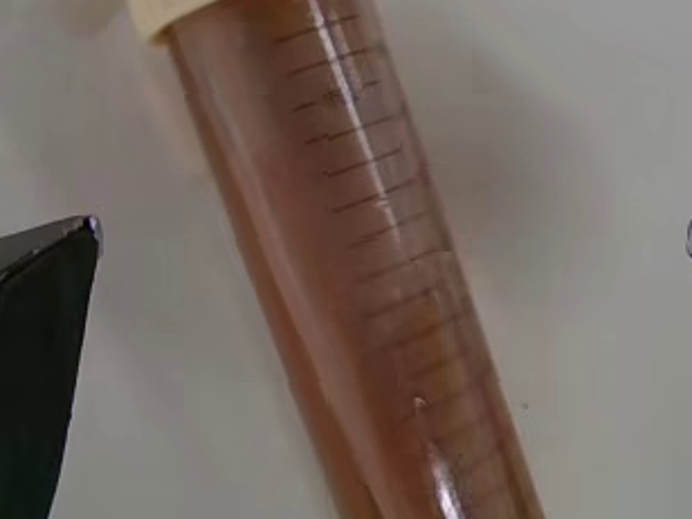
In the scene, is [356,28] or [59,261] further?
[356,28]

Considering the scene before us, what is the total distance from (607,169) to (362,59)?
4.8 cm

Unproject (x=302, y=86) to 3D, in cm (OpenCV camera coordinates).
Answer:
(-0.6, -2.4, 12.0)

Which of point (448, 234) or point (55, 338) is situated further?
point (448, 234)

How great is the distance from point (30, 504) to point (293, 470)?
0.223 feet

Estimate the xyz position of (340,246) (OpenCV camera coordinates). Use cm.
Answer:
(-0.1, -0.2, 12.5)

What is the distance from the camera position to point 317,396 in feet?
0.431

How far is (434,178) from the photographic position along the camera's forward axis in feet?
0.474

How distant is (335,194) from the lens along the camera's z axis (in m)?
0.123

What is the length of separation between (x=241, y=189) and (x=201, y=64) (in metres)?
0.019

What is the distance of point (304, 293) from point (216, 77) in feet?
0.107

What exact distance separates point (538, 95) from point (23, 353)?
0.317 ft

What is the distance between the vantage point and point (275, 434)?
0.142 meters

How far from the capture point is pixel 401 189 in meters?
0.126

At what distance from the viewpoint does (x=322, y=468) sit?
0.442 feet

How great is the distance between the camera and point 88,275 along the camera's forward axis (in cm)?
9.9

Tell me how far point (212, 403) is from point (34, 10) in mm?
67

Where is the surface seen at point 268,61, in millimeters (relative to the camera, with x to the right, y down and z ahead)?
(-11, -27, 120)

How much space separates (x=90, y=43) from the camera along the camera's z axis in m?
0.136

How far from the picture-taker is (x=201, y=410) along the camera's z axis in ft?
0.455

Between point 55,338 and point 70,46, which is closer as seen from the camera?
point 55,338
